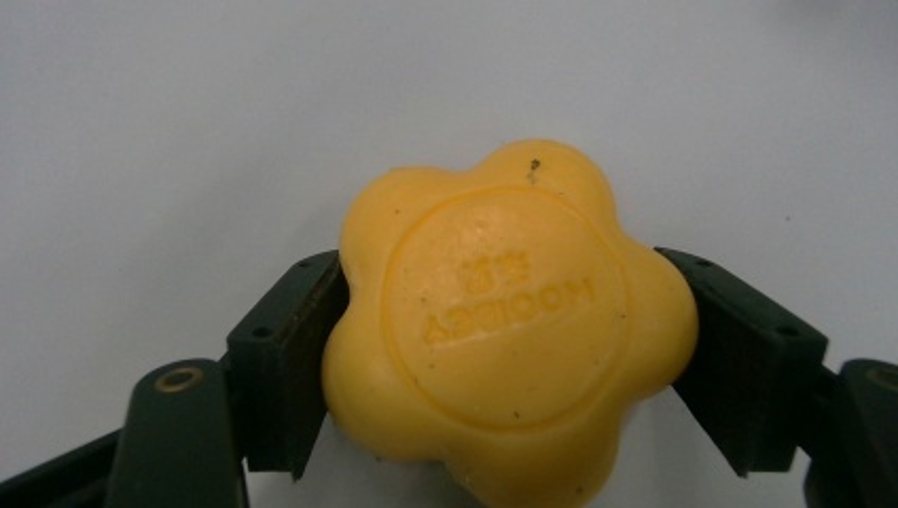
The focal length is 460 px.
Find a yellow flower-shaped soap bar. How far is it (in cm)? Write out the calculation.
Position in the image: (519, 324)
Opposite edges: (397, 458), (598, 170)
Size in pixels = √((598 − 397)² + (458 − 170)²) = 351 px
Actual size ≈ 5.2 cm
Depth = focal length × actual size ÷ size in pixels = 460 × 5.2 ÷ 351 = 6.8 cm
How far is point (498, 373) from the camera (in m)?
0.06
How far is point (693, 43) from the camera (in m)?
0.12
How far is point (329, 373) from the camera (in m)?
0.07
